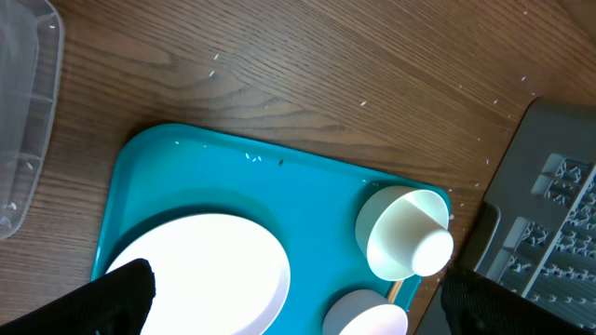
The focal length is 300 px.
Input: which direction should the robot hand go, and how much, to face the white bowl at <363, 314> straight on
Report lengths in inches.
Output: 3.1 to the right / 9.8 down
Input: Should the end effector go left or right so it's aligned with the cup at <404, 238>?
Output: right
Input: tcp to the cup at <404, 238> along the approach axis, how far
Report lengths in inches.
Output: 7.2
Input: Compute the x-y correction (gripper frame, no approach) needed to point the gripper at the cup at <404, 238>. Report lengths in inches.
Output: 4.4 to the right / 5.3 down
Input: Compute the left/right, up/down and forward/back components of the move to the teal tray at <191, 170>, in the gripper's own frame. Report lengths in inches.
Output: 3.9 to the left / 2.1 down / 7.0 forward
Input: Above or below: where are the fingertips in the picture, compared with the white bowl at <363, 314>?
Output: Above.
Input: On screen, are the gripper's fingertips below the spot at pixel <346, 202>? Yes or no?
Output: Yes.
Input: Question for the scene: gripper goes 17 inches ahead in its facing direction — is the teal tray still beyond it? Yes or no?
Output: No.
